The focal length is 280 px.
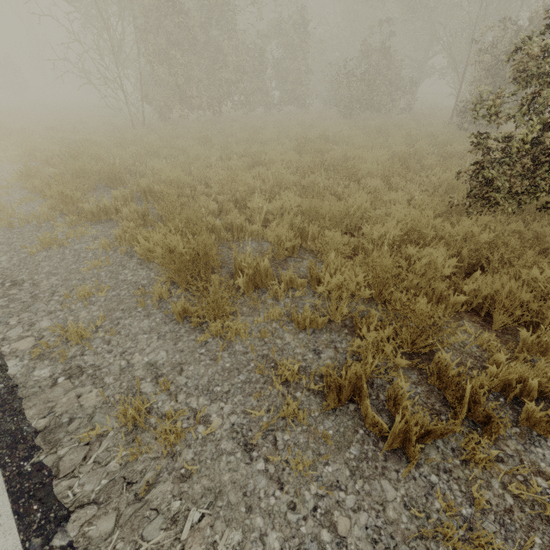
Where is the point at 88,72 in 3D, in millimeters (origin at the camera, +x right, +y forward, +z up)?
(-7955, 11758, 8653)

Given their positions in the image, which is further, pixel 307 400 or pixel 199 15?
pixel 199 15

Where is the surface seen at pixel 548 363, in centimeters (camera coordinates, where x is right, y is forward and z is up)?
(230, 231, -74)

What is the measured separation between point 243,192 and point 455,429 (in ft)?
16.6

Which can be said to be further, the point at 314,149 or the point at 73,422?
the point at 314,149

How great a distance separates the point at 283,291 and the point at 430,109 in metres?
22.6

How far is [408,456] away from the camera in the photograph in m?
1.83

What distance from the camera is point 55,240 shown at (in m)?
4.25

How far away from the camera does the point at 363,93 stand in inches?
638

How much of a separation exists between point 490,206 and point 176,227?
4768mm

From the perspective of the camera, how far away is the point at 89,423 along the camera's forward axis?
6.59 ft

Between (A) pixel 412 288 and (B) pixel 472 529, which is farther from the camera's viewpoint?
(A) pixel 412 288

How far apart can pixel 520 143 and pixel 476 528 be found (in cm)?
384

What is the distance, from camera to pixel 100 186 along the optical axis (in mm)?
6652

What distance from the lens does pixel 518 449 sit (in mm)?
1883

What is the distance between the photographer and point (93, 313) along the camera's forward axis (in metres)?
3.00

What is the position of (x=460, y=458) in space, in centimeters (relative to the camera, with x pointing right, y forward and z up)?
(124, 183, -122)

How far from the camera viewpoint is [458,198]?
4527 mm

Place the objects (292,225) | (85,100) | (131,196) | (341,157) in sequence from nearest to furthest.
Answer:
(292,225) → (131,196) → (341,157) → (85,100)

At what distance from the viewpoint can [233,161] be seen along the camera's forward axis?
25.1ft

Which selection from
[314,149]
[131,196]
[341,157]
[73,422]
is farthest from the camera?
[314,149]

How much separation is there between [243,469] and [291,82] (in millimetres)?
19950

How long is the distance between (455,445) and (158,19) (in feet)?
55.8
